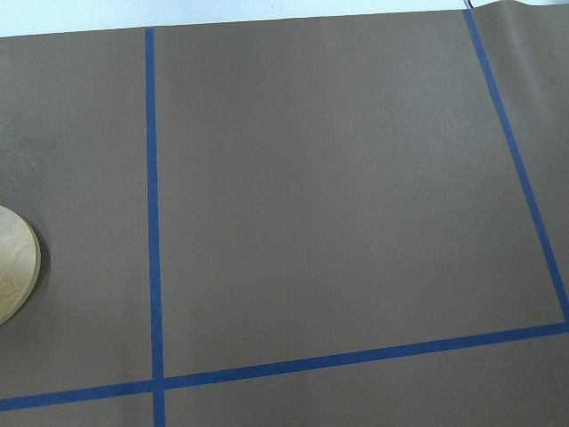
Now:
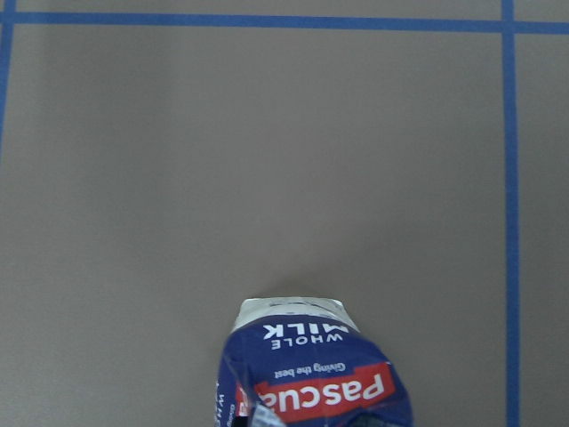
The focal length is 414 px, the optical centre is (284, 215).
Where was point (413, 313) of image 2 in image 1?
out of view
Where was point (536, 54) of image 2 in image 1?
out of view
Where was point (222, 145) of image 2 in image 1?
out of view
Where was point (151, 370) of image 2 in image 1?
out of view
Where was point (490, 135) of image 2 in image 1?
out of view
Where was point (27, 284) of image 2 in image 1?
out of view
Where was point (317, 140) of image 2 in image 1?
out of view
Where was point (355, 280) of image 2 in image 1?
out of view
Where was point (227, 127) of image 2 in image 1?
out of view
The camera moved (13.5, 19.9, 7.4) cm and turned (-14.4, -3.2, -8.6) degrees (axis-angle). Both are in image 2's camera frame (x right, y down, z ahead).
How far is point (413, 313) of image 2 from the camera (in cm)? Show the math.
Same point in image 1: out of view, so can't triangulate
Depth by eye ≈ 32.3 cm
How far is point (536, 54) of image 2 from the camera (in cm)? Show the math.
Same point in image 1: out of view, so can't triangulate
Depth by eye ≈ 34.0 cm
